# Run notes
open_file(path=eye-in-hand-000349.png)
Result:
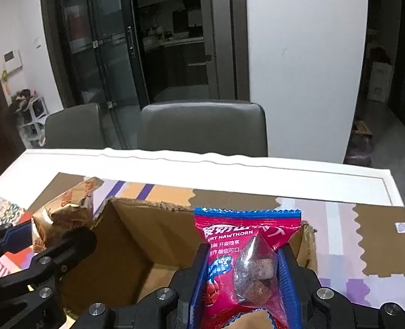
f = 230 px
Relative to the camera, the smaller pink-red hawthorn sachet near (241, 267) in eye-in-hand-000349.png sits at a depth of 8.6 centimeters.
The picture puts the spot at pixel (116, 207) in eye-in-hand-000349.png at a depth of 27.1 centimeters.
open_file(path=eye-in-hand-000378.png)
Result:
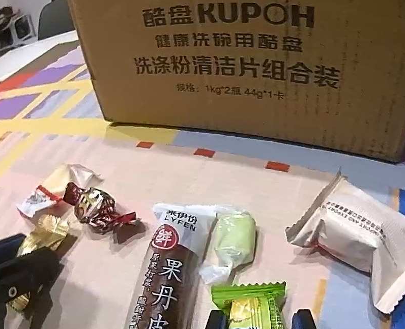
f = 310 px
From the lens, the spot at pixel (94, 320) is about 13.1 centimeters away.
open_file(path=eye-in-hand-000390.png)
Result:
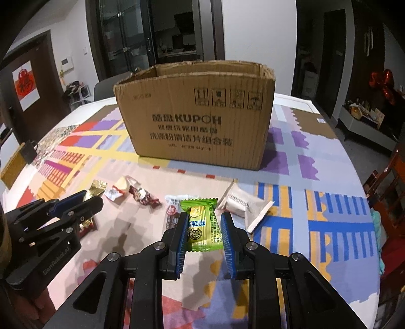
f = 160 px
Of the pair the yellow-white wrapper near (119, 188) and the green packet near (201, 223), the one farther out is the yellow-white wrapper.
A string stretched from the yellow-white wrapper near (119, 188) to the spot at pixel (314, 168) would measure 35.1 centimeters.
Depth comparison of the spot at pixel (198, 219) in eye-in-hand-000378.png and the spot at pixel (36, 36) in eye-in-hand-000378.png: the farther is the spot at pixel (36, 36) in eye-in-hand-000378.png.
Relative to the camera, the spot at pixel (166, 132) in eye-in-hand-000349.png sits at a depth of 64.7 centimeters.
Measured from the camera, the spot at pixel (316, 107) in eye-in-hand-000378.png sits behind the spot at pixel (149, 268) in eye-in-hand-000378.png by 4.7 centimeters.
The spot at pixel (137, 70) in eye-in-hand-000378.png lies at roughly 21.5 centimeters from the camera.
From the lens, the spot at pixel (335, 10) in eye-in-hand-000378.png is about 13.4 centimeters away.
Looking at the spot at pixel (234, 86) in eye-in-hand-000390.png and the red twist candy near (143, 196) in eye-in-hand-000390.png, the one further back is the red twist candy near (143, 196) in eye-in-hand-000390.png.
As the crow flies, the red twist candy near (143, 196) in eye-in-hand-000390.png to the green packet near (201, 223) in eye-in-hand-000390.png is 13.4 centimeters.
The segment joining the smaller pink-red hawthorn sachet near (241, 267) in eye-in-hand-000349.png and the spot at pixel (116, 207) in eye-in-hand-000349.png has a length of 22.2 centimeters.
